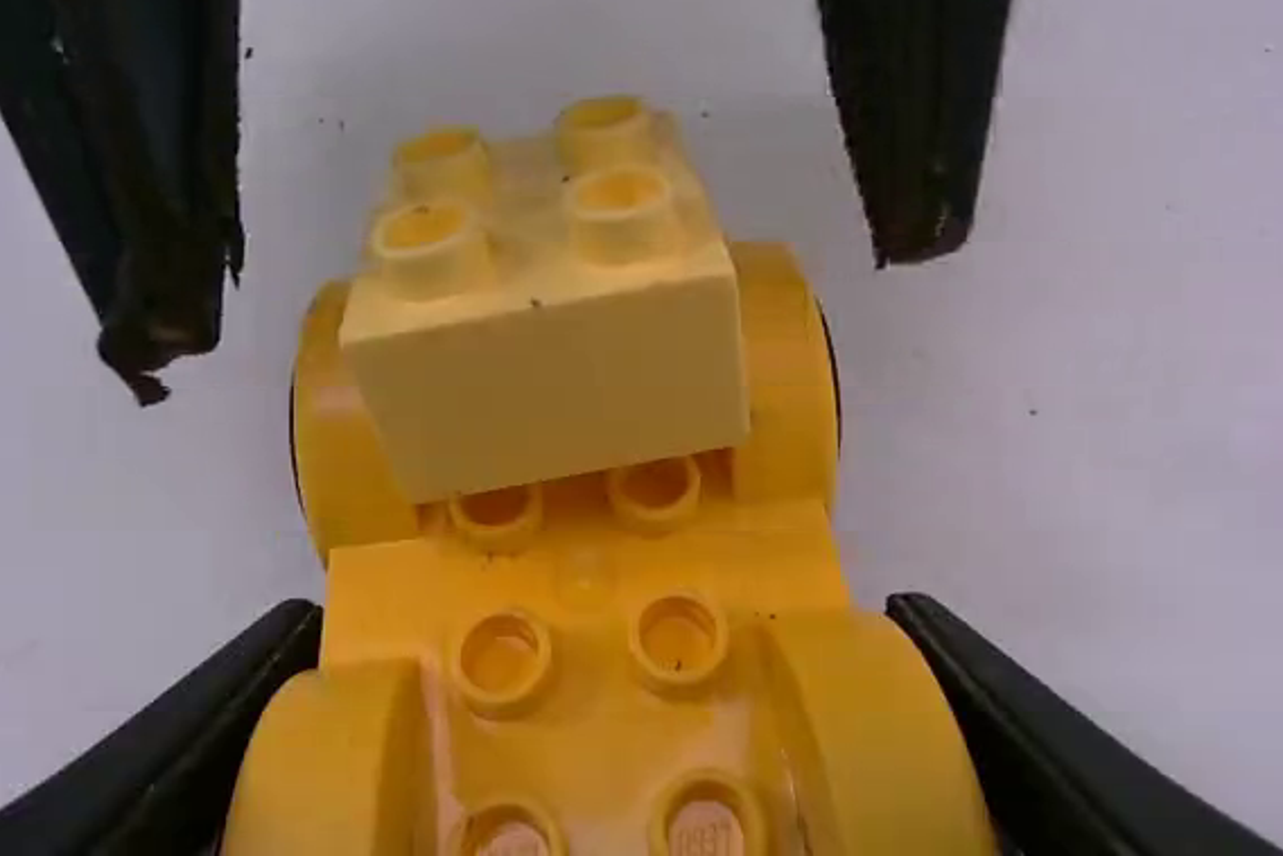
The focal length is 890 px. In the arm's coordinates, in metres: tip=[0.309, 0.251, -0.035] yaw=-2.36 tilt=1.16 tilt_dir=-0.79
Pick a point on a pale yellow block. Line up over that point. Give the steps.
Pale yellow block: pixel (563, 394)
Where the gripper would land: (614, 649)
Error right in the picture ≈ -0.004 m
Error up in the picture ≈ 0.011 m
Picture right, in the arm's axes = (cos(yaw), sin(yaw)) = (cos(-2.36), sin(-2.36)) = (-0.710, -0.704)
Picture up, in the arm's axes = (-sin(yaw), cos(yaw)) = (0.704, -0.710)
Move = error right · picture right + error up · picture up = -0.004 · (-0.710, -0.704) + 0.011 · (0.704, -0.710) = (0.011, -0.005) m
Target = tip + move = (0.309, 0.251) + (0.011, -0.005) = (0.320, 0.246) m
Length of the move = √(0.011² + (-0.005)²) = 0.012 m
Lined up before moving (within 0.02 m)? 0.012 < 0.02, so yes
